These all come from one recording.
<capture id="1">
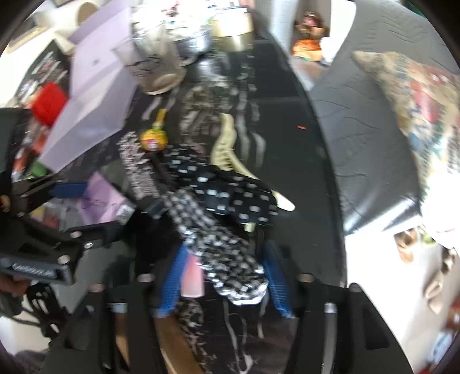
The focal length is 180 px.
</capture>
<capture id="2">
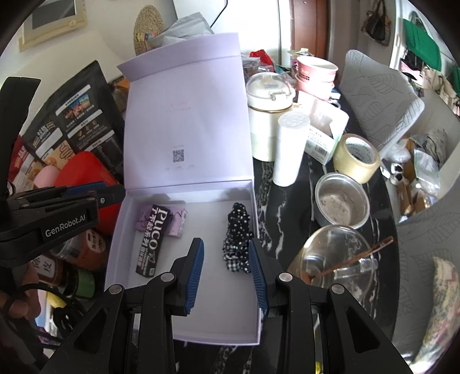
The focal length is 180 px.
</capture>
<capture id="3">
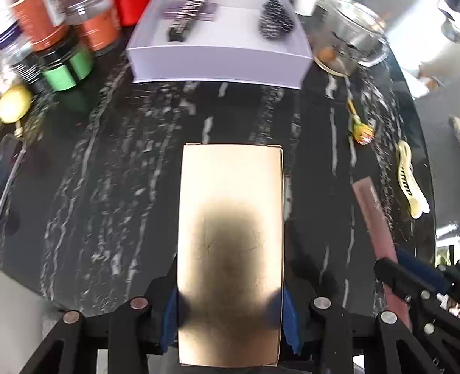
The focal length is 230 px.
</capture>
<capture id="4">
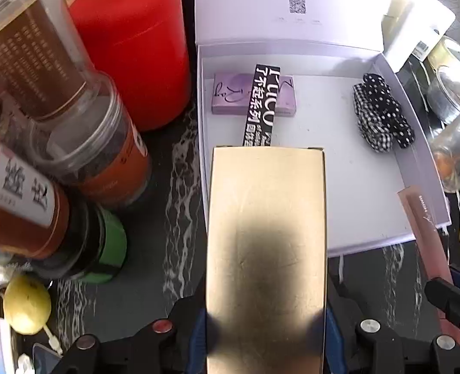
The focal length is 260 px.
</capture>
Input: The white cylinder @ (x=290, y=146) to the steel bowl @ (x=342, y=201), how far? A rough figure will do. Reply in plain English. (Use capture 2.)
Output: Around 147 mm, point to point.
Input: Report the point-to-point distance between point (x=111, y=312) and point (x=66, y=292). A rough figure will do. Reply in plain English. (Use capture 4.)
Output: Straight line: 58 mm.
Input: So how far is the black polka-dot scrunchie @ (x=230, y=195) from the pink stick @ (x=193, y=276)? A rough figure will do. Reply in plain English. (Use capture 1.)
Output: About 67 mm.
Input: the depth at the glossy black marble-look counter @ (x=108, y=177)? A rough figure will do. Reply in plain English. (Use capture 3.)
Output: The depth is 228 mm.
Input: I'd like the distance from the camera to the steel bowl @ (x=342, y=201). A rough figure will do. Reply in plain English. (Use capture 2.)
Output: I'd say 271 mm.
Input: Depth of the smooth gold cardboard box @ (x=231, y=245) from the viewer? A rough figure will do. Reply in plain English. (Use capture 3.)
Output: Roughly 92 mm.
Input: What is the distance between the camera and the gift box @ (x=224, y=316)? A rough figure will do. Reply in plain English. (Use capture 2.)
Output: 211 mm from the camera.
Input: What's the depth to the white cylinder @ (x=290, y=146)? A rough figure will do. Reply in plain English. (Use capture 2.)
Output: About 235 mm from the camera.
